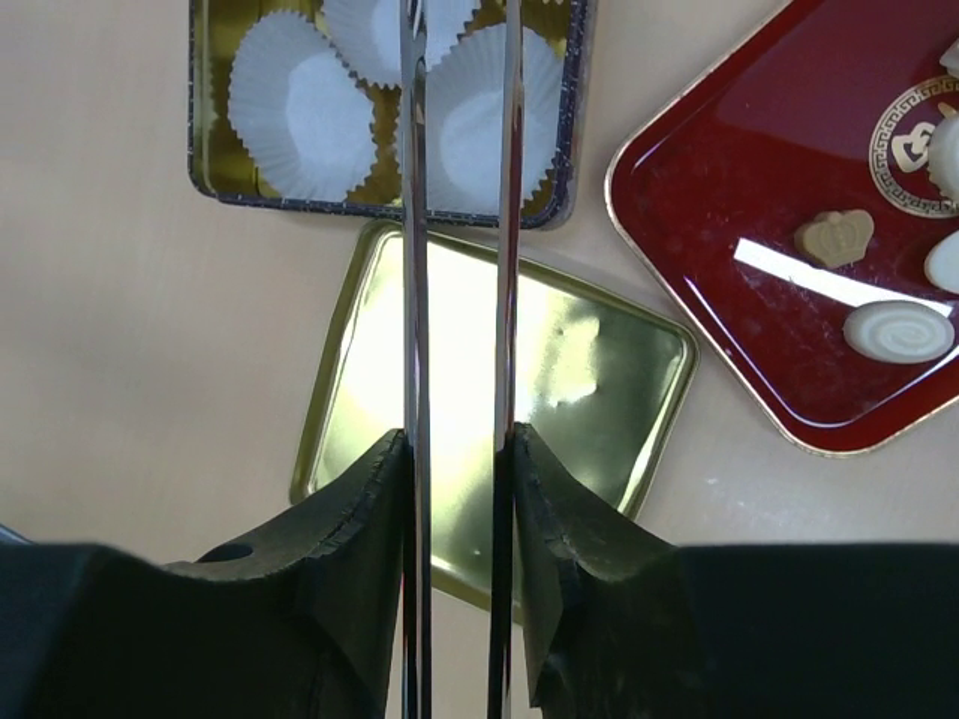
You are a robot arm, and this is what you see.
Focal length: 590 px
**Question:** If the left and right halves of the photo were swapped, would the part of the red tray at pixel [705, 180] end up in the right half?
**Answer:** no

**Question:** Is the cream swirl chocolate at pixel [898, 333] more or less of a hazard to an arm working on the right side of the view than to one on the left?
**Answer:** more

